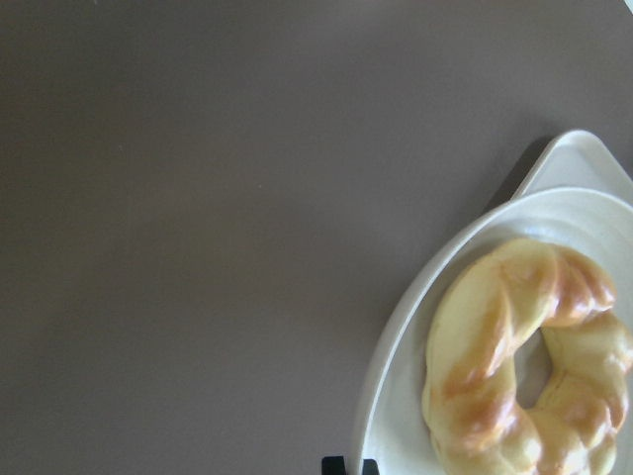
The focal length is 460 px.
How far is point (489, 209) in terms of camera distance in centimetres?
34.4

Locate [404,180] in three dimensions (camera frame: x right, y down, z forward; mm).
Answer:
(61, -42, 321)

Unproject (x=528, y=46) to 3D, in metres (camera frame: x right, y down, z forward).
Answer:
(0.166, -0.152, 0.360)

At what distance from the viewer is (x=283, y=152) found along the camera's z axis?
0.292 metres

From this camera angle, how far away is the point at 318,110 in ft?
0.985

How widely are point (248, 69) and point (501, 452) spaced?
0.243 m

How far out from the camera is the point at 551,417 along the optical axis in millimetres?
189

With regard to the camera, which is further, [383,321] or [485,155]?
[485,155]

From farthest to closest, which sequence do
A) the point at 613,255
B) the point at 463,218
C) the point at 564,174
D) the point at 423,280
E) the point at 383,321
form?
1. the point at 564,174
2. the point at 463,218
3. the point at 383,321
4. the point at 613,255
5. the point at 423,280

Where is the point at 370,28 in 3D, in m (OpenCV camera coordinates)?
(0.036, -0.145, 0.314)

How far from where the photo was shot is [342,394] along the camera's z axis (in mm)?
305

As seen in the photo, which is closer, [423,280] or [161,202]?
[423,280]

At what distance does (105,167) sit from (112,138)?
0.68 inches

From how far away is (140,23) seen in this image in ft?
0.865

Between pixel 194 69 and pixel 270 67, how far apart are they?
1.85 inches

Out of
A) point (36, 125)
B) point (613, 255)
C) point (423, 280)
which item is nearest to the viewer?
point (423, 280)

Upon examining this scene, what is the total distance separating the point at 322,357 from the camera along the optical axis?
0.984 feet

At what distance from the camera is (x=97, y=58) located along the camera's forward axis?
25.6 cm

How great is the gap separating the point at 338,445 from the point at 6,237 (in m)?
0.232

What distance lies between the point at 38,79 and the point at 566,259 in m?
0.274

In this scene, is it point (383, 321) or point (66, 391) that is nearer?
point (66, 391)

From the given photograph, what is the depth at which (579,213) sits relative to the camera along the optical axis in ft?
0.667

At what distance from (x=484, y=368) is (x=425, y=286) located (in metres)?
0.036
